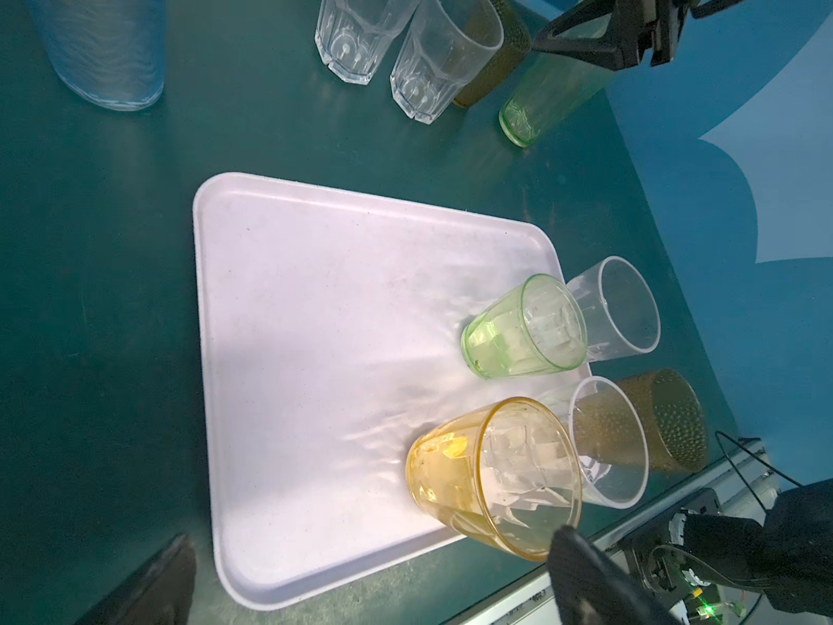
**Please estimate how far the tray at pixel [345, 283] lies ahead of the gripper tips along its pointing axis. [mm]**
About 209 mm.

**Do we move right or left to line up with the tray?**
Left.

